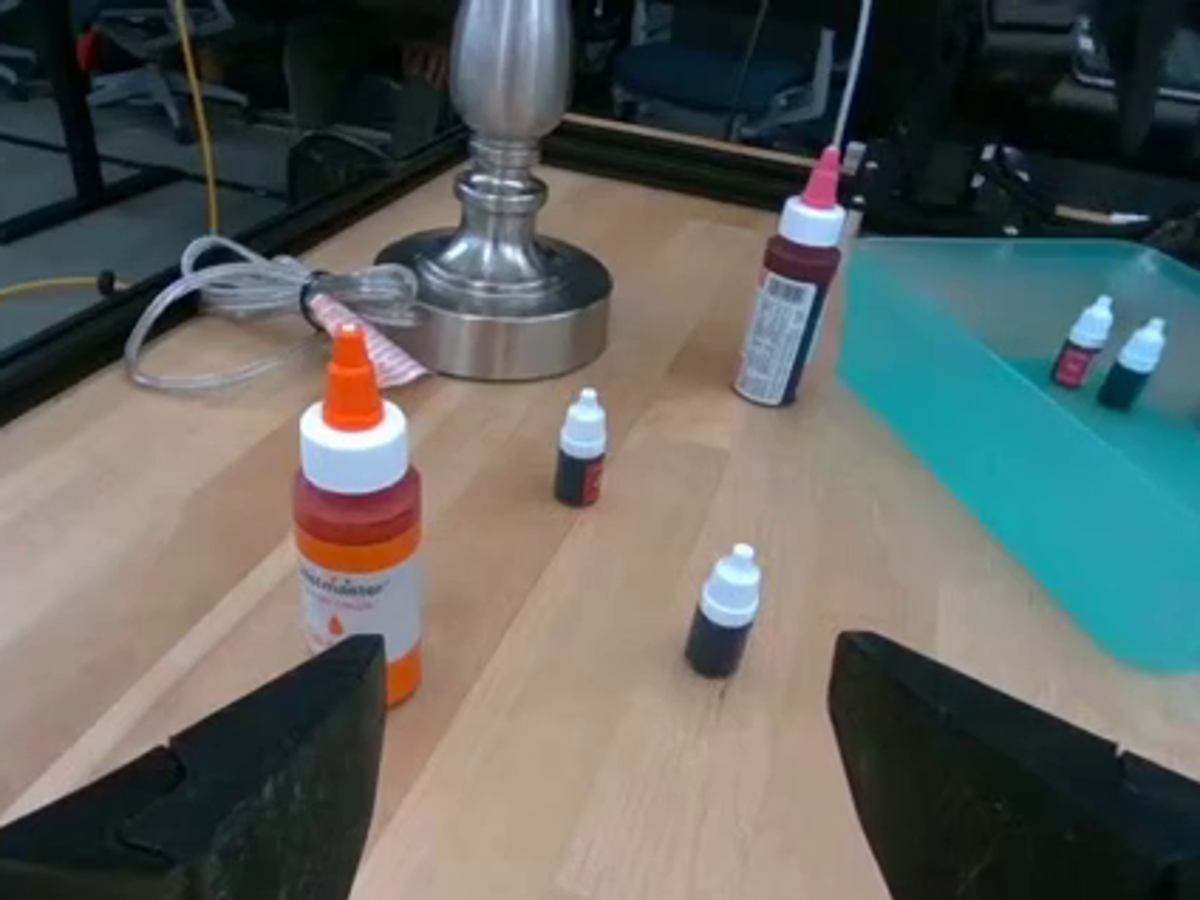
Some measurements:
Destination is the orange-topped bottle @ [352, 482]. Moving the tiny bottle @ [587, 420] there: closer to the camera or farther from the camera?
Closer
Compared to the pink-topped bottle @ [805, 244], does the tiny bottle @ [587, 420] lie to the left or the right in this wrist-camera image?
Left
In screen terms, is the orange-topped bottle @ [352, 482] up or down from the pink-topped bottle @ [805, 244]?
Down
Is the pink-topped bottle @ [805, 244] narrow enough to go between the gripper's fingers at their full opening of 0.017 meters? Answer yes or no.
No
